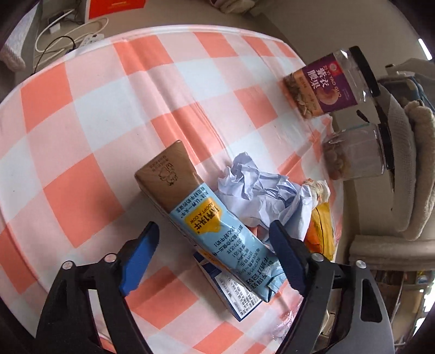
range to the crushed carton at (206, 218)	3 inches
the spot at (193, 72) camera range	6 inches
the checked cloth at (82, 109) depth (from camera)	4 inches
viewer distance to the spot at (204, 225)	3 inches
